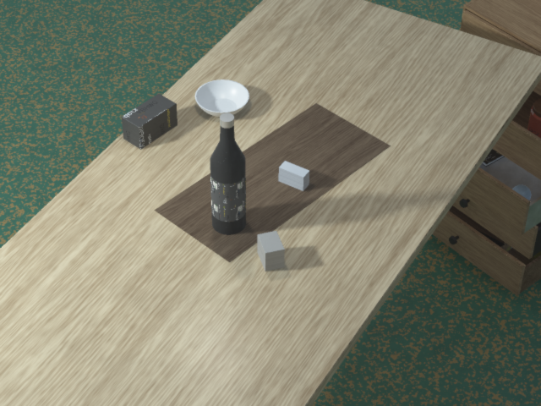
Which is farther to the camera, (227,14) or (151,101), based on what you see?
(227,14)

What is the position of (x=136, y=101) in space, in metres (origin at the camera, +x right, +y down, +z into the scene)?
(-0.465, -0.353, 4.380)

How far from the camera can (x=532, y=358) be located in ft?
11.577

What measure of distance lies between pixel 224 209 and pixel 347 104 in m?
0.561

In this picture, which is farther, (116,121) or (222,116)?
(116,121)

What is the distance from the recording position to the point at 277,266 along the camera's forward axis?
8.894 feet

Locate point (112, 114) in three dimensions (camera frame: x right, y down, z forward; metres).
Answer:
(-0.543, -0.303, 4.324)

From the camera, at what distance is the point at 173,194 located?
113.74 inches

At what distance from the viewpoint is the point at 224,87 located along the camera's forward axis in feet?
10.339

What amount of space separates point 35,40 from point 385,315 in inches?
71.42

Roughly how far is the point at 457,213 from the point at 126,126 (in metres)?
1.347

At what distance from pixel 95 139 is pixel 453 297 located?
1.331 m

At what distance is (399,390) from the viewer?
11.288 ft

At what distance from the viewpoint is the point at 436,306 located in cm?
367.1

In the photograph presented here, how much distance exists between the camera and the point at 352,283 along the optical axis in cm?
268.4

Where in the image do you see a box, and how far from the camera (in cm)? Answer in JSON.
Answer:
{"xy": [150, 121], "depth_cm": 298.2}

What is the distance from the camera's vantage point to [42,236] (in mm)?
2785

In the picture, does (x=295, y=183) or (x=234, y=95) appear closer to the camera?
(x=295, y=183)

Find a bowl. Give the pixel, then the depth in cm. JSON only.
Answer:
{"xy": [221, 97], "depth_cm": 315.0}
